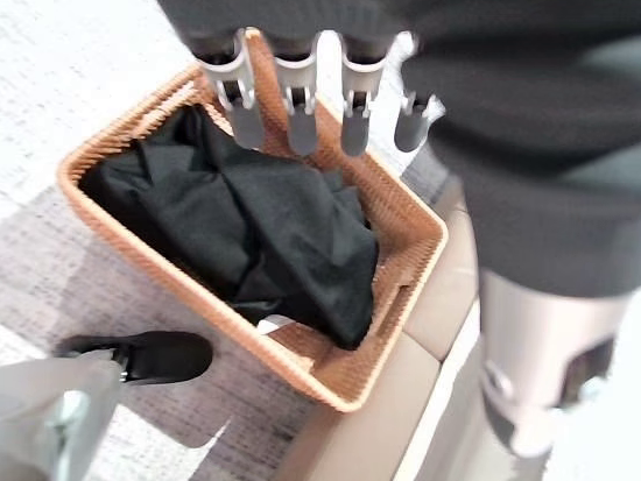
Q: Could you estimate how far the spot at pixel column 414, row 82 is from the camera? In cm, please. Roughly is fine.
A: 7 cm
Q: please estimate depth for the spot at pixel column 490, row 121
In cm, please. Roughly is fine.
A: 7 cm
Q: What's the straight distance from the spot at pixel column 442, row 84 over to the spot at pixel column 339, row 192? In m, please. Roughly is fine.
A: 0.49 m
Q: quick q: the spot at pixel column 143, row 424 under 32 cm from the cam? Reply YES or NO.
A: NO
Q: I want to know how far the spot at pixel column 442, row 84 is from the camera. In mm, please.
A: 66 mm
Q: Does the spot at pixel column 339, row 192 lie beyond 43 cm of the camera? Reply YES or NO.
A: YES
